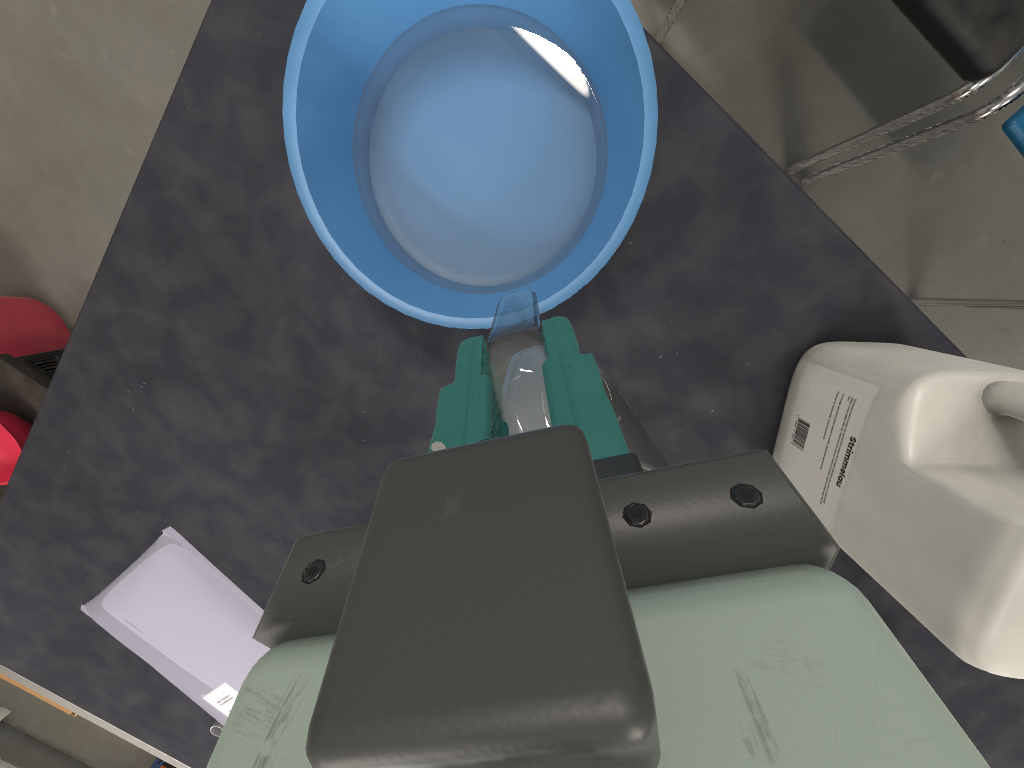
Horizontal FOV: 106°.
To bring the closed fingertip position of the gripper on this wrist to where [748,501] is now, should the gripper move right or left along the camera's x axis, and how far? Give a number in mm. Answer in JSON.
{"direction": "right", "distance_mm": 35}

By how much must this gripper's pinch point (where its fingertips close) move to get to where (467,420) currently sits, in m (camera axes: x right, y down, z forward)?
(-0.016, 0.022, -0.045)

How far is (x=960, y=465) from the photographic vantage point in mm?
282

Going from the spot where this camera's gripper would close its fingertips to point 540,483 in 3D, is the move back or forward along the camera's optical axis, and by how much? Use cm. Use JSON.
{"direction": "back", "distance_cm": 10.9}

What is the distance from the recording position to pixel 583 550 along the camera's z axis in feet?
0.13

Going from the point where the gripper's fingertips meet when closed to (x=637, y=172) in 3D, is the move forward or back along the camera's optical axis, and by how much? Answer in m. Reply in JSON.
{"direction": "forward", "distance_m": 0.136}

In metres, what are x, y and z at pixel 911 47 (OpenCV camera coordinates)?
(0.957, -0.806, 0.922)

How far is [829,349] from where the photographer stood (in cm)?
38.7

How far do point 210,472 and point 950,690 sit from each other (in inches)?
41.77

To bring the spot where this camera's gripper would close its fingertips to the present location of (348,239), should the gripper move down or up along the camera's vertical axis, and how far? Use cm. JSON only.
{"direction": "up", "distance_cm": 11.5}

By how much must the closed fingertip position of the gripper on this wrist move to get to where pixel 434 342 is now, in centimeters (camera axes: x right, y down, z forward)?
(-9.2, -3.6, 28.2)

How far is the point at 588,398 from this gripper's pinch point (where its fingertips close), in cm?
5.7

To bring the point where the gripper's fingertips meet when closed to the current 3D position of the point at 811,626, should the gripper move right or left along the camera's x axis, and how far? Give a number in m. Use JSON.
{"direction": "right", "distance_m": 0.034}

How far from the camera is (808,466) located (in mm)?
388

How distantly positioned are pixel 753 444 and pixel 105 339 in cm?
78.4

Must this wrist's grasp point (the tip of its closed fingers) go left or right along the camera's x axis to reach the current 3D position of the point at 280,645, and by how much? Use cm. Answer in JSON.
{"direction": "left", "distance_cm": 4.2}

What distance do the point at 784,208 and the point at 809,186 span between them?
90.0 centimetres

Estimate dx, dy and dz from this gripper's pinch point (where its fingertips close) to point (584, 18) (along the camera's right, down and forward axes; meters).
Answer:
(0.051, -0.265, 0.133)

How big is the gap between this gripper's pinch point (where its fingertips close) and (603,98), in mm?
295

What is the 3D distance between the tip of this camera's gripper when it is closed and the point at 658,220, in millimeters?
312
